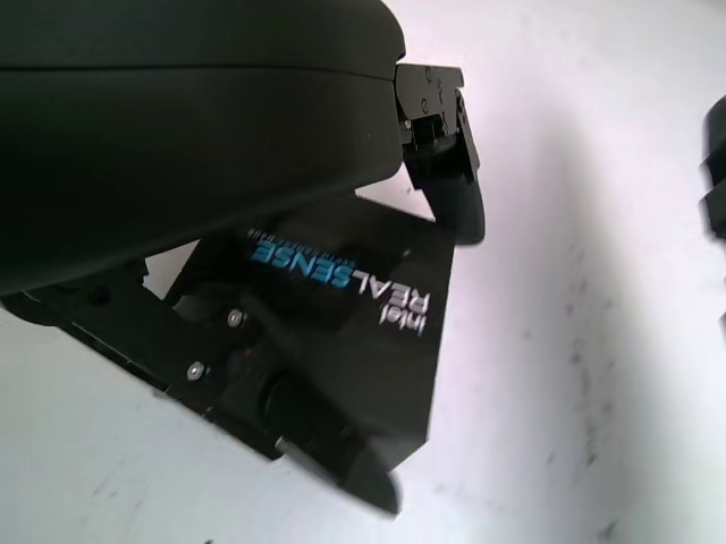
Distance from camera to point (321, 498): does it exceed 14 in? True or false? False.
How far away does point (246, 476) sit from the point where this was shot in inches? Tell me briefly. Maybe 6.4 in.
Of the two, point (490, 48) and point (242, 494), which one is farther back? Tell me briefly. I'd go with point (490, 48).
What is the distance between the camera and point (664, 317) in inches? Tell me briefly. Its depth is about 9.5 in.
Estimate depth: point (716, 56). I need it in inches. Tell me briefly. I'd say 15.5 in.
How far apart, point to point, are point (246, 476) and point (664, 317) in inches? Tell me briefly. ~9.0 in
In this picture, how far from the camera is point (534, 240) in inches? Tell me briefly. The camera is 10.0 in from point (534, 240).
